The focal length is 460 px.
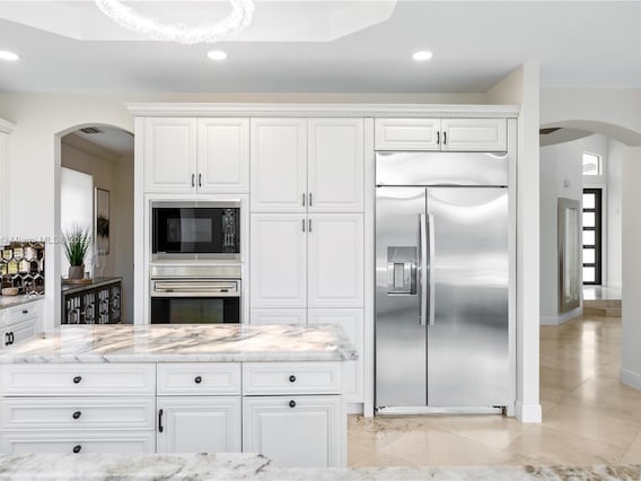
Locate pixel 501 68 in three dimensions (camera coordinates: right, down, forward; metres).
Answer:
(1.42, -1.35, 3.67)

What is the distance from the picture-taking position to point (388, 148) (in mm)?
3688

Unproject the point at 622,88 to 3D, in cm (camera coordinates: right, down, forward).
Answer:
(270, -136, 420)

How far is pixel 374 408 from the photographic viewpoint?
3637mm

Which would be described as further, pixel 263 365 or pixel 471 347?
pixel 471 347

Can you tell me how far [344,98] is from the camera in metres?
4.23

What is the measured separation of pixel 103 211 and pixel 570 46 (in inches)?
237

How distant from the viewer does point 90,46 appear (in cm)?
315

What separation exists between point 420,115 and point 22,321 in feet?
11.8

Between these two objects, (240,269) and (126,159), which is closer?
(240,269)

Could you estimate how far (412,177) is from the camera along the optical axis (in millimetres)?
3625

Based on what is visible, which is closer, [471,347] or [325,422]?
[325,422]

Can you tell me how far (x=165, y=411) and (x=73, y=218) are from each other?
483 cm

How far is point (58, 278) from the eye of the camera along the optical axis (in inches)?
162

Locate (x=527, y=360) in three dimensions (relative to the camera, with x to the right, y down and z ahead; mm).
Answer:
(1591, 925, 3592)

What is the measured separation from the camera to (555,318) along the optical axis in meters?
7.74

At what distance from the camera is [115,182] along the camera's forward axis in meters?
7.05

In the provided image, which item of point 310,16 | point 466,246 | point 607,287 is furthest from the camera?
point 607,287

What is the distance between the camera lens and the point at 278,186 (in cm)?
367

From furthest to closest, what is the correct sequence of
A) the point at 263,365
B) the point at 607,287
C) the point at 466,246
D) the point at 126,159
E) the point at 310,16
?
the point at 607,287, the point at 126,159, the point at 466,246, the point at 310,16, the point at 263,365

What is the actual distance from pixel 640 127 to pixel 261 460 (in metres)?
4.74

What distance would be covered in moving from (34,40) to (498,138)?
3441 mm

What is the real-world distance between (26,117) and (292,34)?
2.65m
